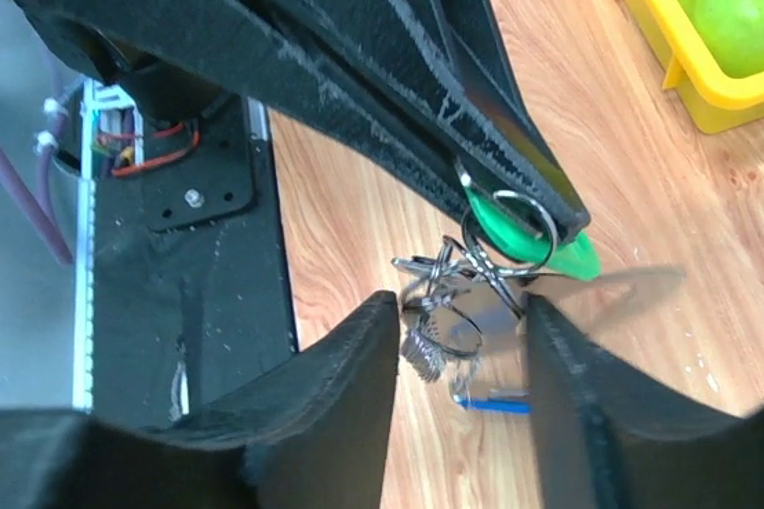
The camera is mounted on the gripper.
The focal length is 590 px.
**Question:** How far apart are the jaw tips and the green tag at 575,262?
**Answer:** ~4.2 cm

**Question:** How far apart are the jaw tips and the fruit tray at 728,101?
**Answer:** ~22.3 cm

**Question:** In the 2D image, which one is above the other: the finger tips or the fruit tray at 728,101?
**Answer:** the fruit tray at 728,101

